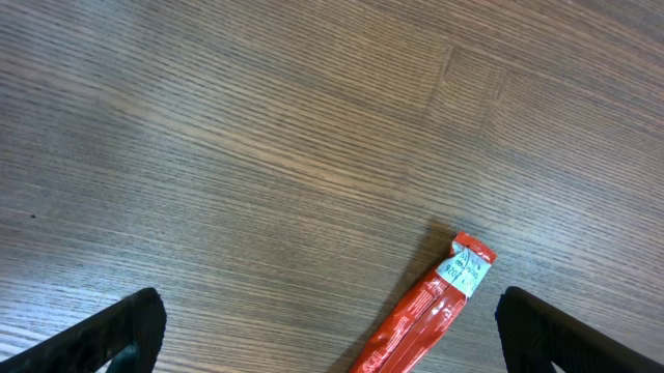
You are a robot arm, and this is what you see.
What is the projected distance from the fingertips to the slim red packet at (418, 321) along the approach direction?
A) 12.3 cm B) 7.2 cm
B

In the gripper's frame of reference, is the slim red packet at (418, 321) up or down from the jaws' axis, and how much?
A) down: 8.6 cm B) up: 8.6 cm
A

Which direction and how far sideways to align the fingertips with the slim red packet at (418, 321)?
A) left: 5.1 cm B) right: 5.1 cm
B

